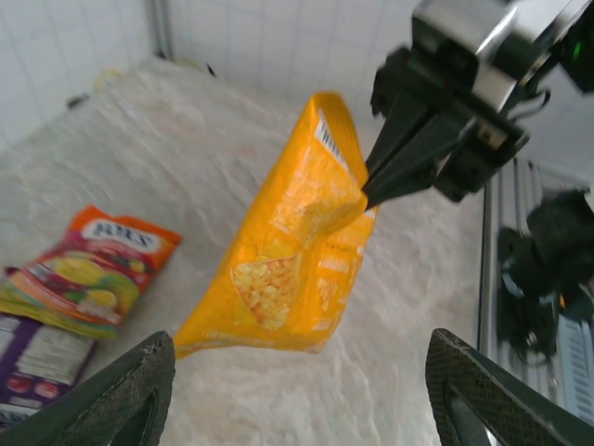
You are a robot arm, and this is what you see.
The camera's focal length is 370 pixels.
**Looking at the gripper, is the orange packet @ (81, 287) off to its left or its right?**
Left.

**How far off are the gripper fingertips from the yellow-orange packet @ (283, 281)?**
77 millimeters.

**Along the viewing direction, how far away is the orange packet @ (81, 287)?**
373 millimeters.

